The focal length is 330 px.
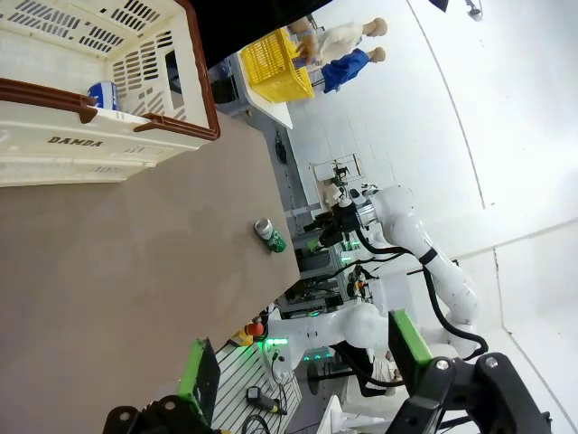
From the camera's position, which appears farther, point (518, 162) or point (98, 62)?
point (518, 162)

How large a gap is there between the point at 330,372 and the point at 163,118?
384.7cm

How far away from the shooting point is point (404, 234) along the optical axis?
0.88 metres

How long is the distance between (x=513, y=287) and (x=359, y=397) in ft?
8.71

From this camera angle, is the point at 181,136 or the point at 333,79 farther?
the point at 333,79

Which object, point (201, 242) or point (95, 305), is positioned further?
point (201, 242)

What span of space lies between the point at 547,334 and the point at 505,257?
1279 millimetres

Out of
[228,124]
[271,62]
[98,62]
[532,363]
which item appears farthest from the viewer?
[532,363]

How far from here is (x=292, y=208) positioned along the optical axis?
4.12 meters

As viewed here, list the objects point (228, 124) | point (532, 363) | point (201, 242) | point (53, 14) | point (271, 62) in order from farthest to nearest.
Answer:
point (532, 363) → point (271, 62) → point (228, 124) → point (201, 242) → point (53, 14)

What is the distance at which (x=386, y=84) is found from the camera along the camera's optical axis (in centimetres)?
394.2

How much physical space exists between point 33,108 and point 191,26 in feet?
1.14

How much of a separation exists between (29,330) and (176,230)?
37.8 centimetres

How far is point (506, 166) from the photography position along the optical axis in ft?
11.83

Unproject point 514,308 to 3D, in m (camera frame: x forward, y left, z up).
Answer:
(3.820, -3.357, -1.230)

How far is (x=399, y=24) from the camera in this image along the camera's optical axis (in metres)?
3.72

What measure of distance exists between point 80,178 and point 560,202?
200.58 inches

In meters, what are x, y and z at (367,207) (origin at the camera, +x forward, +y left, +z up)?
(0.909, -0.238, 0.047)

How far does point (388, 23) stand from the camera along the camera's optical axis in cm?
376.4

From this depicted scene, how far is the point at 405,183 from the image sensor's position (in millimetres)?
4112

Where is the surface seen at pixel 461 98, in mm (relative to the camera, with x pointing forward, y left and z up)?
(3647, -2349, 1652)

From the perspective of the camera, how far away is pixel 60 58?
0.40m

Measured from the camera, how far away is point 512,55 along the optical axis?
3252 millimetres
